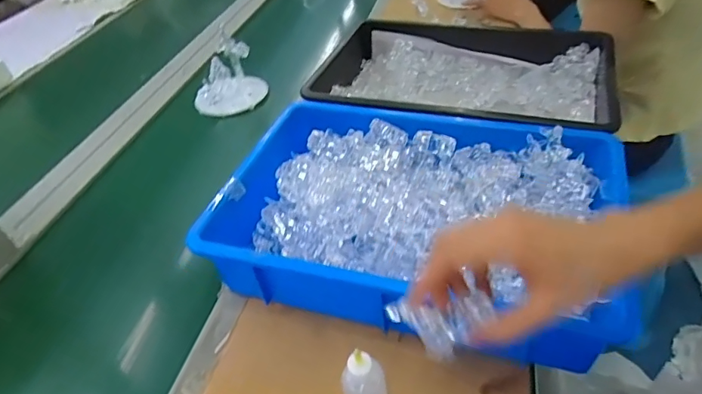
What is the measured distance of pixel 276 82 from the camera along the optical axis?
1950mm

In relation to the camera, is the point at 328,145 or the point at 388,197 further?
the point at 328,145

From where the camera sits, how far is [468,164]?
54.7cm

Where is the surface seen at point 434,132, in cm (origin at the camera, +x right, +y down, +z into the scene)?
(10.1, -7.8, 56.9)

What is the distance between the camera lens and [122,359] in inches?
35.07

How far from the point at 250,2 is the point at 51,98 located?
29.73 inches

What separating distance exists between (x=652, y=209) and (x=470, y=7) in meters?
0.846

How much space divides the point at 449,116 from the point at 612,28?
382 millimetres

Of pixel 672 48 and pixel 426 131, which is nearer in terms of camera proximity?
pixel 426 131

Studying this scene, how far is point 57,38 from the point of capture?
1.339 meters

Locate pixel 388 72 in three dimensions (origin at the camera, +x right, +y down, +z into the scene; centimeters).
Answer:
(6.5, -21.6, 81.8)

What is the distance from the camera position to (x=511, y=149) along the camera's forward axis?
557mm

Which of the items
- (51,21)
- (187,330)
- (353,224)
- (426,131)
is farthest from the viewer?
(51,21)

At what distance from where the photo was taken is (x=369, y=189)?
1.752 ft

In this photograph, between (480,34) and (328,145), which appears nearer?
(328,145)

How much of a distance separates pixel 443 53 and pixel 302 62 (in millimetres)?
1248

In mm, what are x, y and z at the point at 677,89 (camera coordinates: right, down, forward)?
(574, -189, 809)

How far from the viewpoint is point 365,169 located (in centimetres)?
54.0

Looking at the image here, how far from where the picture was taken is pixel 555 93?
719mm

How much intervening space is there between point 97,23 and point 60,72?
0.230m

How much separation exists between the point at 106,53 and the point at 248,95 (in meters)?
0.975

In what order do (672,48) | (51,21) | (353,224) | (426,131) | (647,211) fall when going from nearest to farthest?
(647,211) < (353,224) < (426,131) < (672,48) < (51,21)

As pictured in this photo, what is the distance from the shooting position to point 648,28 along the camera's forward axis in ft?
2.373
